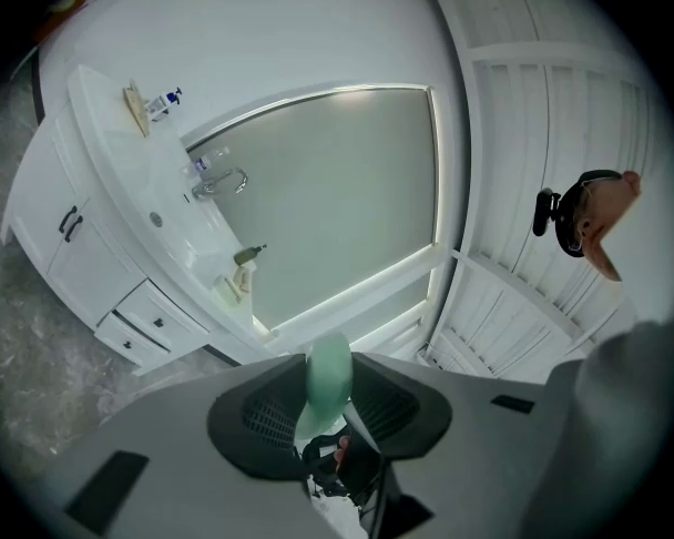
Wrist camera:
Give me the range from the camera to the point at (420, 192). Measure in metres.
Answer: 1.388 metres
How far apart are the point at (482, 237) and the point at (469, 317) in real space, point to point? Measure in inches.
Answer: 51.5 inches
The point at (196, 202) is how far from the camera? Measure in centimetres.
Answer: 57.1 centimetres
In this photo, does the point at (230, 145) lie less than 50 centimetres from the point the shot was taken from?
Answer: nope
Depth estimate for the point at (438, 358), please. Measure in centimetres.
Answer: 326.9 centimetres
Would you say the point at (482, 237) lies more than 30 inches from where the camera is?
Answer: yep
